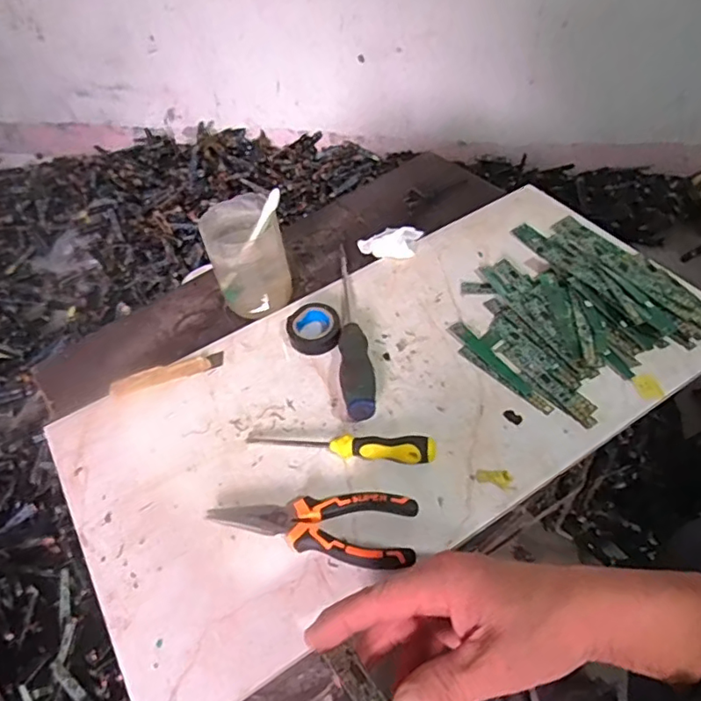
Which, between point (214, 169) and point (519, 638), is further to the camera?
point (214, 169)

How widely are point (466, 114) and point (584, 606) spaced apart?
115.1 centimetres

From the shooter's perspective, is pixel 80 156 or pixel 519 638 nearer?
pixel 519 638

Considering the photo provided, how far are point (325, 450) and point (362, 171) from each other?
1005 millimetres

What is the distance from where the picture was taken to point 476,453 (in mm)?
469

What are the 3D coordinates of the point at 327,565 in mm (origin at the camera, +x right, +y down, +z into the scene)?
(-17, 156, 416)

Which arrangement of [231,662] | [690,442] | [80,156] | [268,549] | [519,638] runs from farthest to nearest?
[80,156], [690,442], [268,549], [231,662], [519,638]

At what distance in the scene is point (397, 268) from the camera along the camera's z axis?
0.611 m

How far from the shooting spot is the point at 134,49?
1319mm

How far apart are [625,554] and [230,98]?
1.245 meters

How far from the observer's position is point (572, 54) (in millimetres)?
1110

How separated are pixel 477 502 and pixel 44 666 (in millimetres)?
642

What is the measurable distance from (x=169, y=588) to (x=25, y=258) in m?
1.150

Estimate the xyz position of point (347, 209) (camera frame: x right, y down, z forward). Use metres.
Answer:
(-0.004, -0.172, 0.697)

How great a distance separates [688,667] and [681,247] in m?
1.022

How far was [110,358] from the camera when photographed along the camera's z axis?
0.571 metres

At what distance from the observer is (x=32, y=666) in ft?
2.429

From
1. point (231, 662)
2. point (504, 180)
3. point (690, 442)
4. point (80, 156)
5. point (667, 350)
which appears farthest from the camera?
point (80, 156)

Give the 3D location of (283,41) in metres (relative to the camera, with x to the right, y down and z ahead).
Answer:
(-0.145, -0.668, 1.236)

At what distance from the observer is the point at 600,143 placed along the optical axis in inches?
47.03

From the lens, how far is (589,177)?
3.894 ft

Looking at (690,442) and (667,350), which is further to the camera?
(690,442)

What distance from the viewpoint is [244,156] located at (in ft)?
4.527
